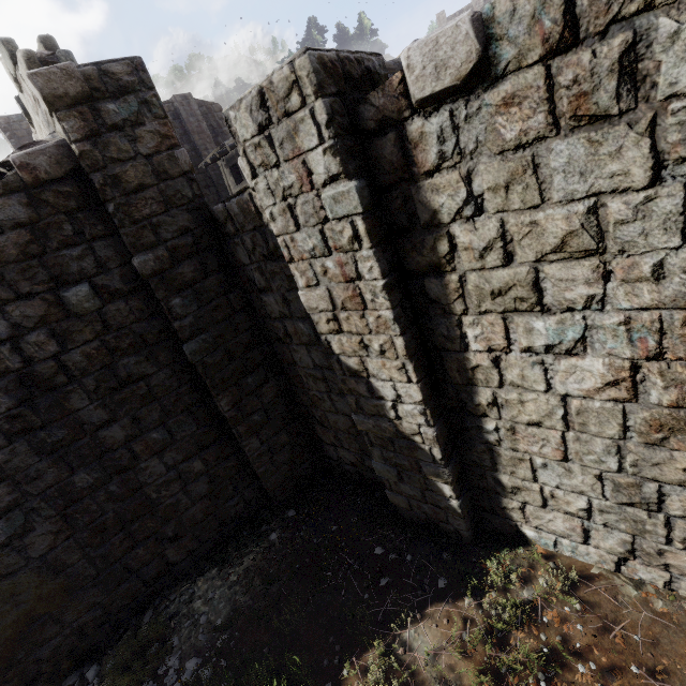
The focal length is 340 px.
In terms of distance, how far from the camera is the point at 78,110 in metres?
4.27

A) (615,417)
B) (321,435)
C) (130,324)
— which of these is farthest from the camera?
(321,435)

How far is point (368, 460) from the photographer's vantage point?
634 cm

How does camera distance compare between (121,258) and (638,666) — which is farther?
(121,258)

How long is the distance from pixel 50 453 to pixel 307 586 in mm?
4290

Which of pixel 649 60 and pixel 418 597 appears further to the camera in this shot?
pixel 418 597

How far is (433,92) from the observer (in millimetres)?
2703

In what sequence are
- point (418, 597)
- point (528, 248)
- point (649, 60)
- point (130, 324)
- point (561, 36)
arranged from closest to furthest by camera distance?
point (649, 60) < point (561, 36) < point (528, 248) < point (418, 597) < point (130, 324)

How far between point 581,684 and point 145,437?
20.9 feet

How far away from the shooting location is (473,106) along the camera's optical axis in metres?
2.65

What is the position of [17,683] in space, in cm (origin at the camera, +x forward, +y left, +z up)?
(497, 471, -493)

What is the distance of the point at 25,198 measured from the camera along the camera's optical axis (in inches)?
171

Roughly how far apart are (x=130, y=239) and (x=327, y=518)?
224 inches

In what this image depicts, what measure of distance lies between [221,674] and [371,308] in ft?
17.7

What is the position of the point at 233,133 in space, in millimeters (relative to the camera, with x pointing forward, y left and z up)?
(3623, 1161, 2213)

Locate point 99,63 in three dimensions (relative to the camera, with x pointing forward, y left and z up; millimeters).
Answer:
(4312, 3066, 3511)

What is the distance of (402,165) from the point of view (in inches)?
126

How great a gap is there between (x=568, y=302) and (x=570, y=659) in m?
3.90

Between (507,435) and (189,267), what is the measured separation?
16.6 ft

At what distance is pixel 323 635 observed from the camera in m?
4.76

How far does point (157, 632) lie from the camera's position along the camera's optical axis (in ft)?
17.7

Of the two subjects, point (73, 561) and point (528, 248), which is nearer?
point (528, 248)

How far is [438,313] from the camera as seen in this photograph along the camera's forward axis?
3805 millimetres
